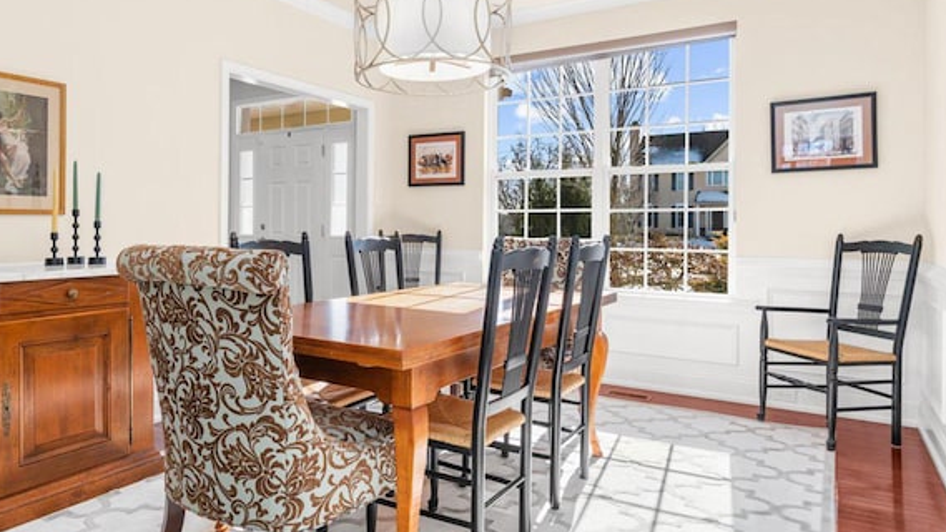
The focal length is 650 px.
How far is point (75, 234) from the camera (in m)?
2.848
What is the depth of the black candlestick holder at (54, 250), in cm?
278.7
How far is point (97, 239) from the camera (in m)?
2.985
